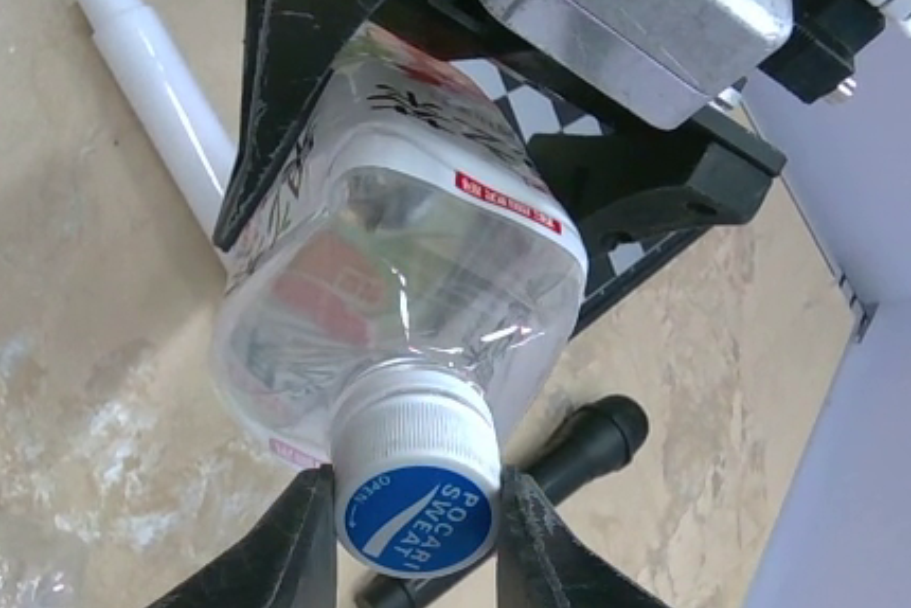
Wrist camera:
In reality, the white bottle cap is 28 millimeters wide.
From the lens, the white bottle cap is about 137 millimeters away.
